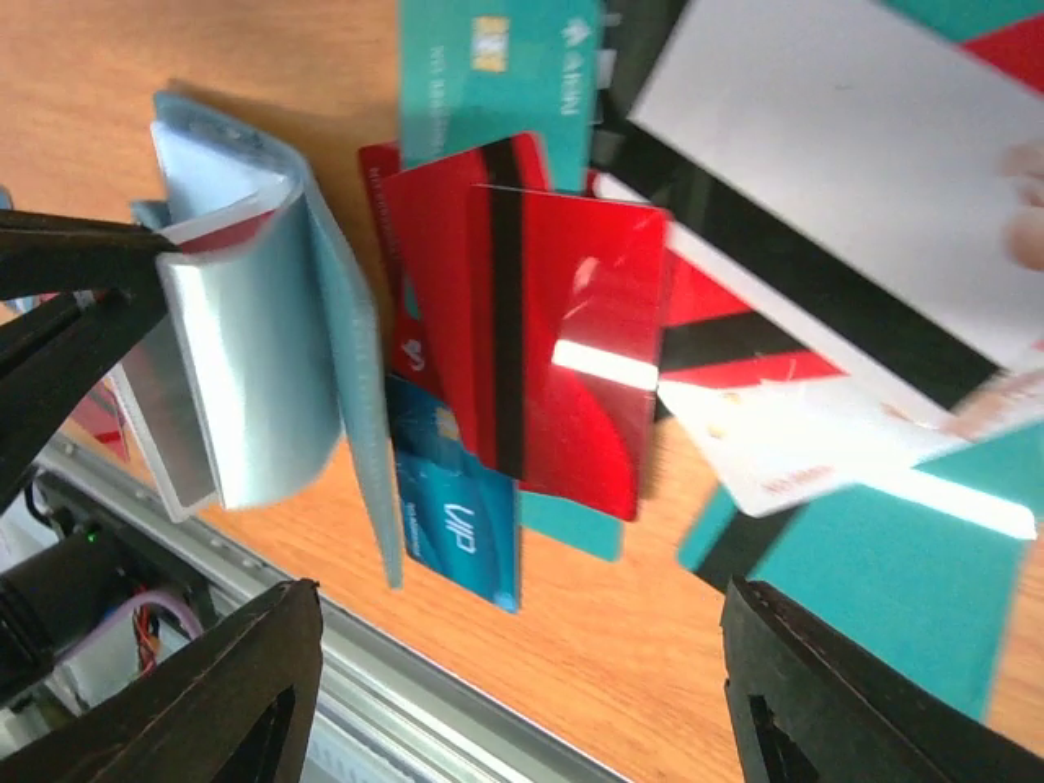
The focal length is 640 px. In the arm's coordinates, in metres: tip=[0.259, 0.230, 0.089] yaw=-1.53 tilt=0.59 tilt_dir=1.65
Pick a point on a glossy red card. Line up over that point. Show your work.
Glossy red card: at (571, 281)
Spot straight below the gripper: (703, 404)
Offset right in the image ≈ -0.034 m
Offset up in the image ≈ 0.025 m
Image right, in the arm's axes = (cos(yaw), sin(yaw)) = (cos(-1.53), sin(-1.53)) = (0.041, -0.999)
Image up, in the arm's axes = (-sin(yaw), cos(yaw)) = (0.999, 0.041)
Move = offset right * image right + offset up * image up = -0.034 * (0.041, -0.999) + 0.025 * (0.999, 0.041) = (0.024, 0.035) m
Target = tip + move = (0.259, 0.230) + (0.024, 0.035) = (0.283, 0.265) m
Length of the move = sqrt(0.024^2 + 0.035^2) = 0.042 m
Lined up already (within 0.02 m)? 0.042 >= 0.02, so no
